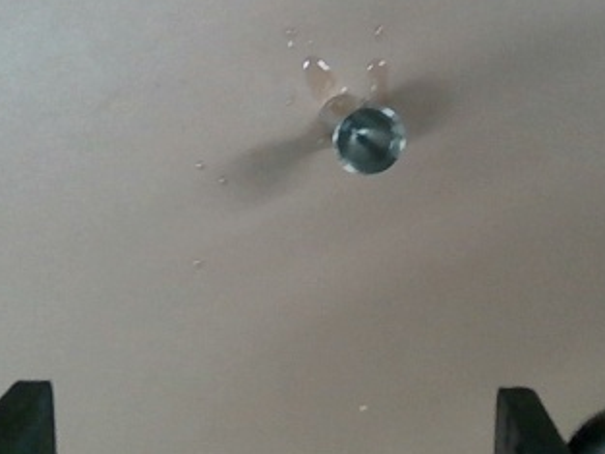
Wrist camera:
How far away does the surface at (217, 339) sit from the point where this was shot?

661 millimeters

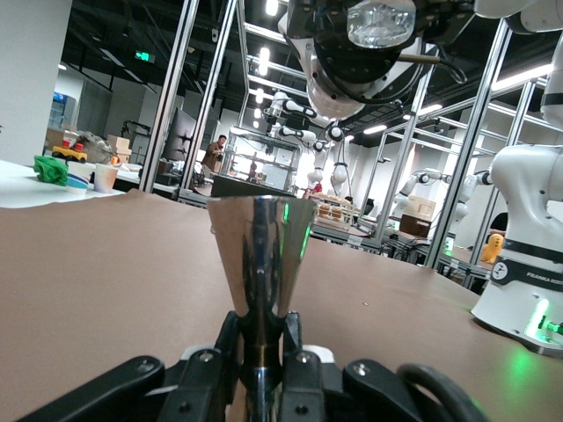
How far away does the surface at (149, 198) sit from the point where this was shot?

1201 millimeters

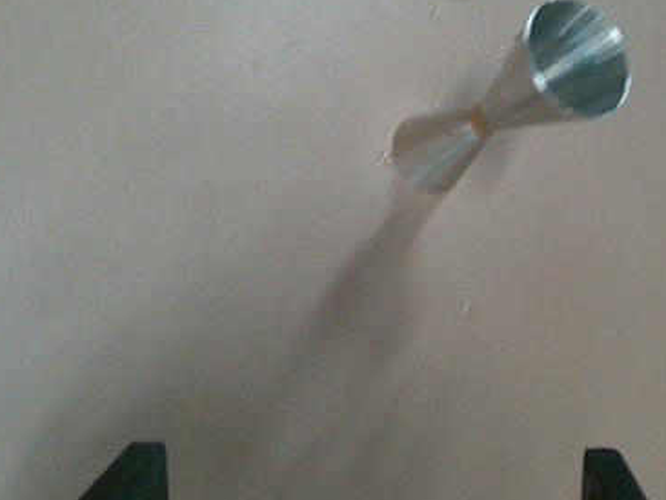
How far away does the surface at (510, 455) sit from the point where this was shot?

337 millimeters

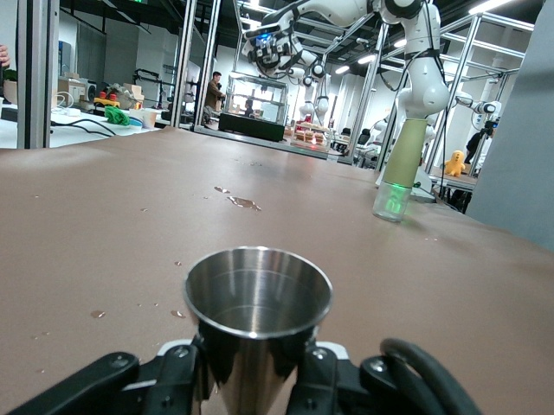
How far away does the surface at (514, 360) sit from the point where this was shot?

316 millimeters

